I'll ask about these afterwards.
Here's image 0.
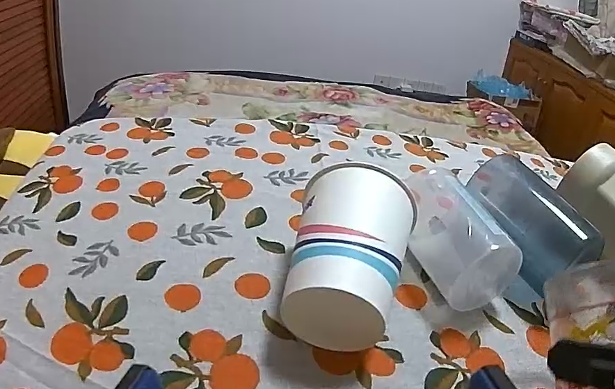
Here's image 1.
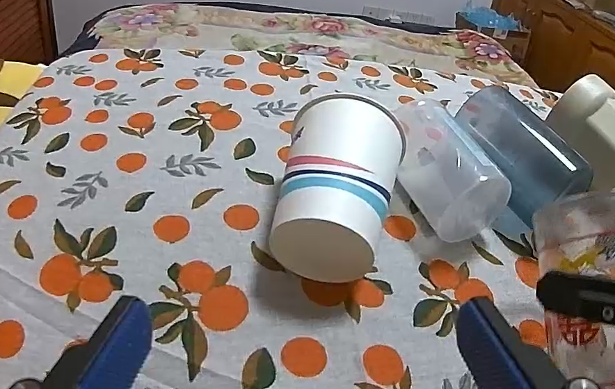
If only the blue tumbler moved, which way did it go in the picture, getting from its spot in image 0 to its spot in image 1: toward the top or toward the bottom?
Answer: toward the top
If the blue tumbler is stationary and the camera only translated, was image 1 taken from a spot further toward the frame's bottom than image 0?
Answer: yes
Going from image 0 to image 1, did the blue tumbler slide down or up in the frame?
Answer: up
